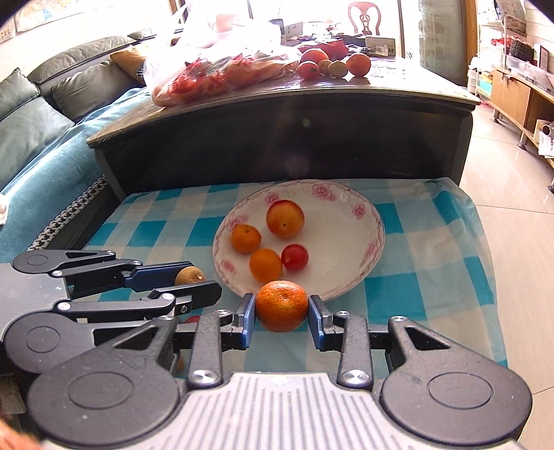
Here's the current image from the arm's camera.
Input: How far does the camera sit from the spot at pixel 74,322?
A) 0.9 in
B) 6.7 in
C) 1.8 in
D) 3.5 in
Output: D
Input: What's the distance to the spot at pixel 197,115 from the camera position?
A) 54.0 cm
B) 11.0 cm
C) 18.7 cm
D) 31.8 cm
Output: D
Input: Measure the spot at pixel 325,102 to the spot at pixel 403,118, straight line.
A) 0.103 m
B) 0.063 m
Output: A
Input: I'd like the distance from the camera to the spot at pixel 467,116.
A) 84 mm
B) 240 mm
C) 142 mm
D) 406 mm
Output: B
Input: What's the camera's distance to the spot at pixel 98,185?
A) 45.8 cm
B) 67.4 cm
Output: A
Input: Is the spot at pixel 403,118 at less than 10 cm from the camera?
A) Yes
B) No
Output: B
